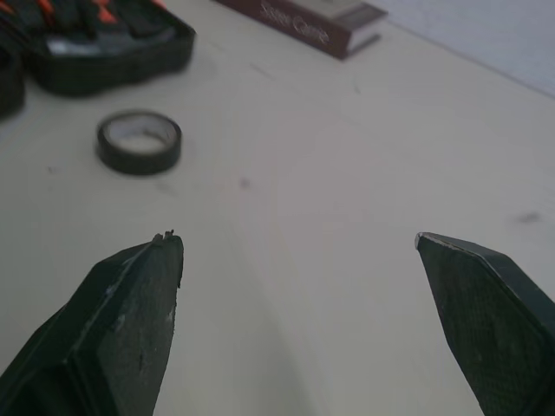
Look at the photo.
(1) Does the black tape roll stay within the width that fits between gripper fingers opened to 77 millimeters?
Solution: Yes.
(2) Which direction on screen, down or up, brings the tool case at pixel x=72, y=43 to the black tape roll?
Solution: Down.
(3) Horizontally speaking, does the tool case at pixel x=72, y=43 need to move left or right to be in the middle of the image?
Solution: Right.
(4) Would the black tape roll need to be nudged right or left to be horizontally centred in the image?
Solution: Right.
